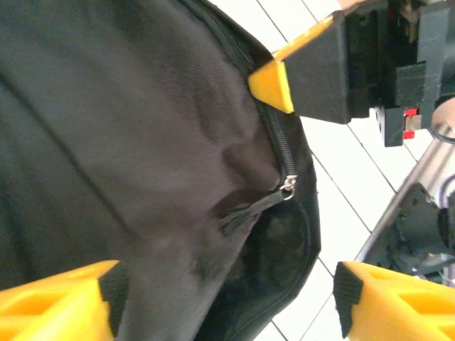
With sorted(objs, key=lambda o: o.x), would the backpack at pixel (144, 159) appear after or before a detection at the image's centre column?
before
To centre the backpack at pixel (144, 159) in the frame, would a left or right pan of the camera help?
left
